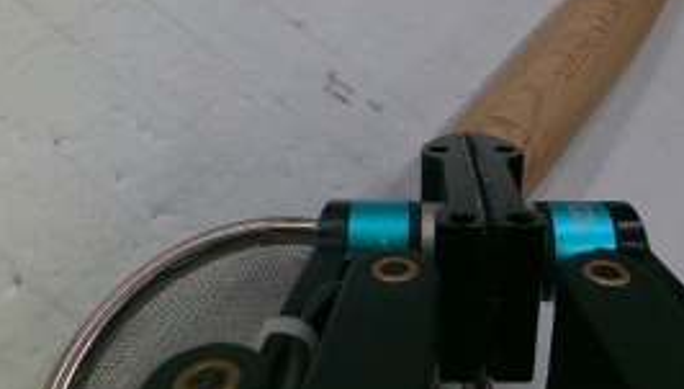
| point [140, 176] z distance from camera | 12.0 centimeters. |
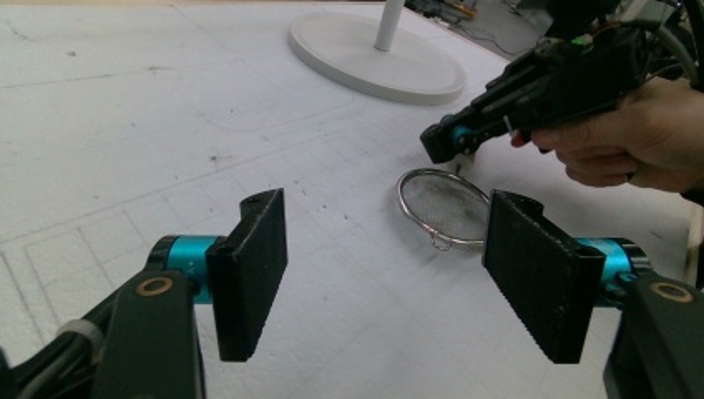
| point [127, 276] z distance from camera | 15.5 centimeters. |
